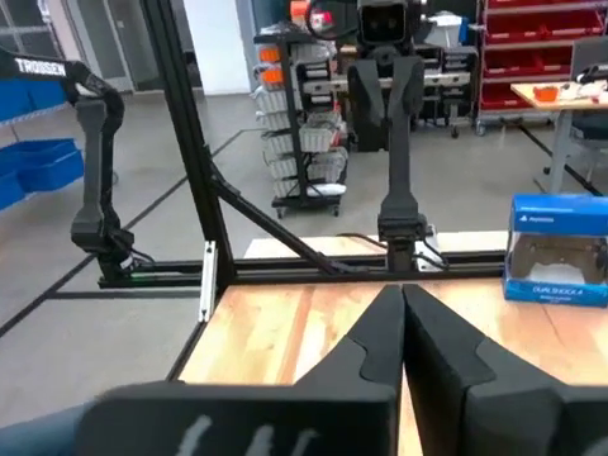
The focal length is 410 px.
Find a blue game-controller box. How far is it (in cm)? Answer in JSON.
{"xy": [569, 228], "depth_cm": 64.5}
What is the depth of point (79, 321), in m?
2.090
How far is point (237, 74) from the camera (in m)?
5.389
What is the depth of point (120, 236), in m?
0.825
